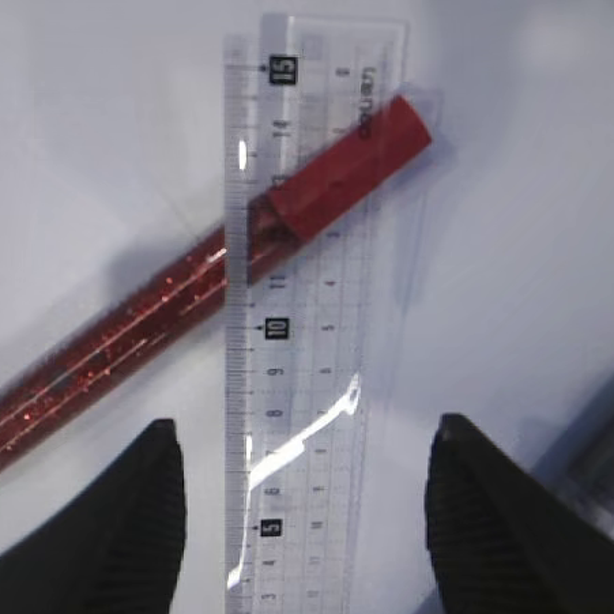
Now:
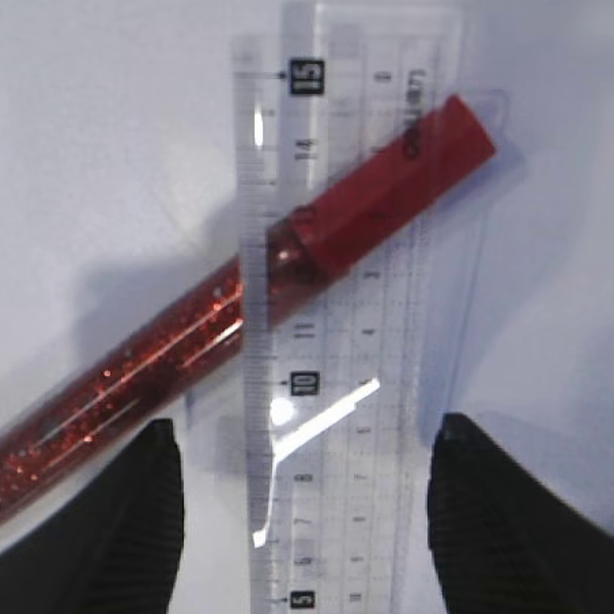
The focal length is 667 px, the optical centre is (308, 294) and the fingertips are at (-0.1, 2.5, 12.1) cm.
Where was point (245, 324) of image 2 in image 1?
[229, 277]
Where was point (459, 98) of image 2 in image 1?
[402, 97]
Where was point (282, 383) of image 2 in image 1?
[258, 327]
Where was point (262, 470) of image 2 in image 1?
[238, 406]
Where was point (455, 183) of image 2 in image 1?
[400, 163]
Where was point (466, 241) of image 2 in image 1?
[410, 217]
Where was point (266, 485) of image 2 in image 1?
[241, 420]
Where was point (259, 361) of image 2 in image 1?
[239, 308]
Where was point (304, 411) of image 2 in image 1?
[276, 353]
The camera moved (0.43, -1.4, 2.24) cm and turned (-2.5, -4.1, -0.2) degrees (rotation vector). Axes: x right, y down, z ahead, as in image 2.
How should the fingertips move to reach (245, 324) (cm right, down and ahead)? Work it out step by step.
In image 1: (229, 277)
Lens distortion: small
With the camera's turn undone = (229, 277) rotated by (2.5, 4.1, 0.2) degrees = (277, 248)
Parallax in y = 248 - 324 = -76 px
Pixels from centre = 248 - 294 = -46 px
Depth = (focal length × move down - pixels from centre × move ahead) / parallax = (667 × (-1.4) - (-46) × 2.24) / (-76) = (-933.8 - (-103.04)) / (-76) = -830.76 / (-76) = 10.9 cm
Right of the camera = (x - centre x) × depth / focal length = (245 - 308) × 10.9 / 667 = -1.0 cm
Down from the camera = (y - centre y) × depth / focal length = (324 - 294) × 10.9 / 667 = 0.5 cm
Offset = (right, down, depth) - fingertips = (-1.0, 0.5, 10.9) - (-0.1, 2.5, 12.1) = (-0.9, -2.0, -1.2) cm
Would closing now pinch that exact spot? no
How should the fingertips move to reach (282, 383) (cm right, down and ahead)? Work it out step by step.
In image 1: (258, 327)
Lens distortion: small
With the camera's turn undone = (258, 327) rotated by (2.5, 4.1, 0.2) degrees = (306, 298)
Parallax in y = 298 - 383 = -85 px
Pixels from centre = 298 - 294 = 4 px
Depth = (focal length × move down - pixels from centre × move ahead) / parallax = (667 × (-1.4) - 4 × 2.24) / (-85) = (-933.8 - 8.96) / (-85) = -942.76 / (-85) = 11.1 cm
Right of the camera = (x - centre x) × depth / focal length = (282 - 308) × 11.1 / 667 = -0.4 cm
Down from the camera = (y - centre y) × depth / focal length = (383 - 294) × 11.1 / 667 = 1.5 cm
Offset = (right, down, depth) - fingertips = (-0.4, 1.5, 11.1) - (-0.1, 2.5, 12.1) = (-0.3, -1.0, -1.0) cm
Would closing now pinch that exact spot? maybe
